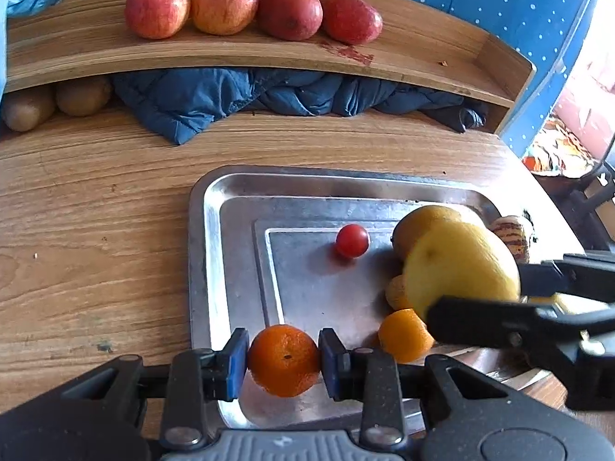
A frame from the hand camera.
Straight-line distance, the tray @ (207, 230) to the tomato @ (352, 240): 99 mm.
Straight-line distance, the mandarin @ (284, 359) to the shelf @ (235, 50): 271 mm.
Width-wise, the tomato comes in at 24 mm.
In camera coordinates, the shelf has a depth of 272 mm.
